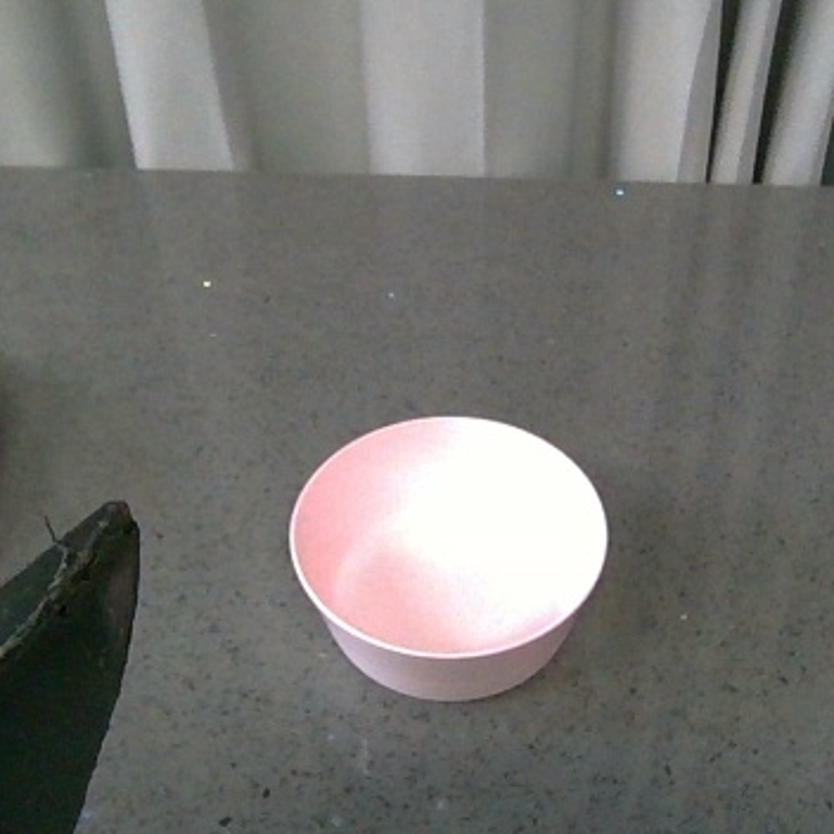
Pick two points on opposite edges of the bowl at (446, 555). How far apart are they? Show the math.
Real size ≈ 11.8 cm
Edges: (367, 674), (515, 428)
Apparent size = √((515 − 367)² + (674 − 428)²) = 287 px
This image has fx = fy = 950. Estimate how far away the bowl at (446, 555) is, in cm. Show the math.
Distance = focal length × real size / apparent size = 950 × 11.8 / 287 = 39.1 cm
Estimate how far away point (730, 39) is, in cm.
64.9
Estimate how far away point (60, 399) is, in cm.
49.3
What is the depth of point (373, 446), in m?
0.410
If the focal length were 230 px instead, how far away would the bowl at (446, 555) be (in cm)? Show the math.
Distance = focal length × real size / apparent size = 230 × 11.8 / 287 = 9.5 cm
